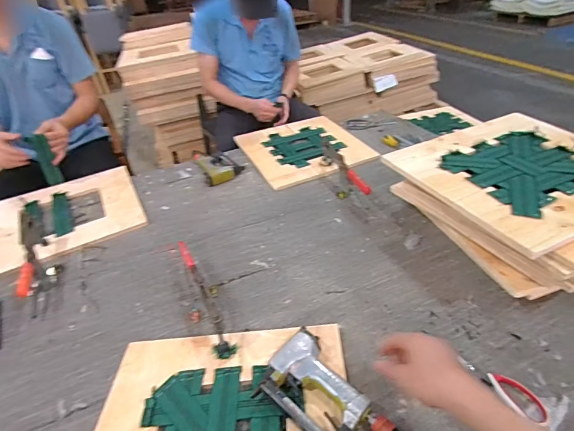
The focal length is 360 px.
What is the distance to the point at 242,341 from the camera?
68.0cm

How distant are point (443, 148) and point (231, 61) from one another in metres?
1.077

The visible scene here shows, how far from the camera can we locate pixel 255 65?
1596 mm

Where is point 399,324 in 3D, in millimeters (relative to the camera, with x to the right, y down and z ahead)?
(218, 211, 691)

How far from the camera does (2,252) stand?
0.972 metres

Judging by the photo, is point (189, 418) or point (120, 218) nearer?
point (189, 418)

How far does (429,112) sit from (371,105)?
48.0 centimetres

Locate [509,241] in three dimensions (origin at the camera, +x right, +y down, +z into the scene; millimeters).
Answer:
(377, 43, 604)

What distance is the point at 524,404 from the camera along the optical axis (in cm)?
55.8

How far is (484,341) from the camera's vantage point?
0.647 m

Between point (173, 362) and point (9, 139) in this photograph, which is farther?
point (9, 139)

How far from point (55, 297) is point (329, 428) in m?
0.678

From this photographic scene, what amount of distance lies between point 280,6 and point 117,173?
96.2 cm

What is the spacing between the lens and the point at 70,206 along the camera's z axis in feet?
3.726

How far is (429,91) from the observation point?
239.7cm

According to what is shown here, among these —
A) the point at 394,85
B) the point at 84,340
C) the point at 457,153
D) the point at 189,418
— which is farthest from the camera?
the point at 394,85

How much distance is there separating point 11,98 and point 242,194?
0.921m

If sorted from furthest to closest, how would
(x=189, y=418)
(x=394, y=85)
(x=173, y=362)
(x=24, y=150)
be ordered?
(x=394, y=85) > (x=24, y=150) > (x=173, y=362) > (x=189, y=418)

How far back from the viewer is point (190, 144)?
2.083 metres

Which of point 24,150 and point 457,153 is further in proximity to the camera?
point 24,150

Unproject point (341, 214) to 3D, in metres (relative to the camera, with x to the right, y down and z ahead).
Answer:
(0.153, -0.002, 1.006)

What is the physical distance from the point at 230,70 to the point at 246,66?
2.91 inches

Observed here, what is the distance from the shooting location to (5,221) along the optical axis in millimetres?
1061
